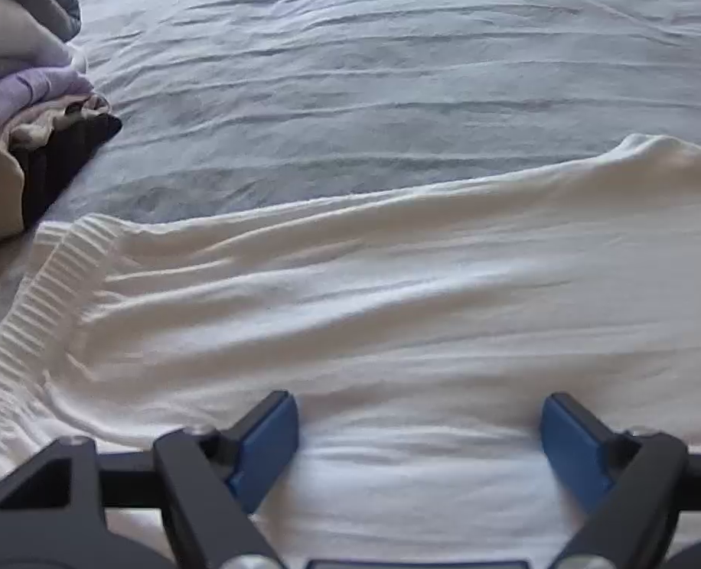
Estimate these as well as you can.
<question>Where in the image can you see a blue-grey bedsheet?</question>
<answer>column 425, row 35</answer>
<question>What's the distance from my viewpoint to the white garment at column 461, row 283? (Unit: millimeters)</question>
<answer>186 mm.</answer>
<question>How long would a straight line from the point at column 316, row 18 to the point at column 349, row 264 be? (Unit: millimeters)</question>
<answer>327 mm.</answer>
